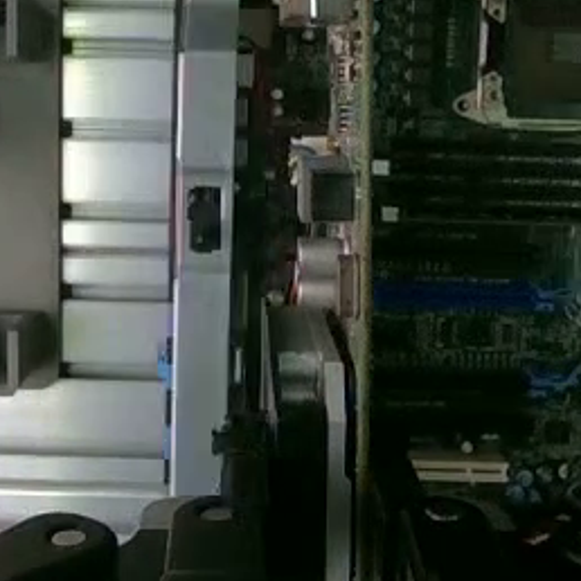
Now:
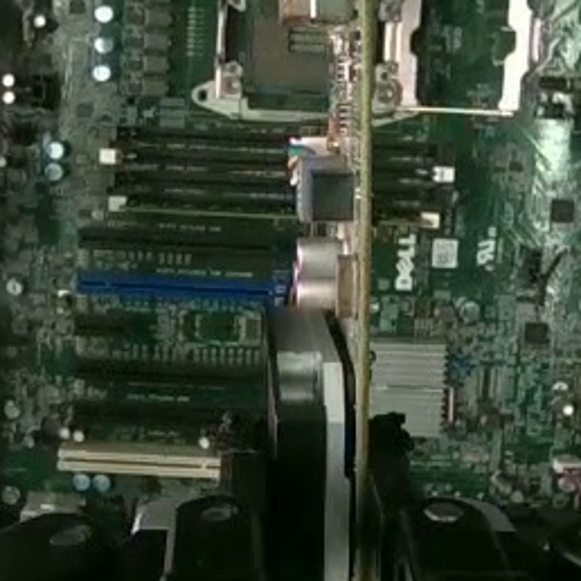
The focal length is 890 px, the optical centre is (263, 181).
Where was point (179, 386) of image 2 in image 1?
[435, 391]
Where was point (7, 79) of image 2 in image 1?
[276, 93]
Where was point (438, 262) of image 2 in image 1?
out of view
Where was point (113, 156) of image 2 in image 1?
[386, 167]
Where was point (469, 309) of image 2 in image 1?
out of view
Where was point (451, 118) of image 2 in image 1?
out of view
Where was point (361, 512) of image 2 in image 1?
on the gripper
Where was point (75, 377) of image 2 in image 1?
hidden
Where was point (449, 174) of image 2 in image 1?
out of view
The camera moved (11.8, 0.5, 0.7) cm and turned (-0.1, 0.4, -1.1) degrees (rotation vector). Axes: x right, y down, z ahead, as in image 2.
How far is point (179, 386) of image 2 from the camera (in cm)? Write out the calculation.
Match in image 1: (435, 391)
Lens distortion: small
Without the rotation = (435, 391) rotated by (0.1, -0.4, 1.1) degrees = (424, 392)
Parallax in x = 424 - 179 = 245 px
Pixels from centre = 424 - 263 = 161 px
Depth = (focal length × move right - pixels from centre × move ahead) / parallax = (890 × 11.8 - 161 × 0.7) / 245 = (10502 - 112.7) / 245 = 10389.3 / 245 = 42.4 cm
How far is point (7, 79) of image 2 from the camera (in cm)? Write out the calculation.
Match in image 1: (276, 93)
Lens distortion: small
Without the rotation = (276, 93) rotated by (0.1, -0.4, 1.1) degrees = (271, 92)
Parallax in x = 271 - 7 = 264 px
Pixels from centre = 271 - 263 = 8 px
Depth = (focal length × move right - pixels from centre × move ahead) / parallax = (890 × 11.8 - 8 × 0.7) / 264 = (10502 - 5.6) / 264 = 10496.4 / 264 = 39.8 cm
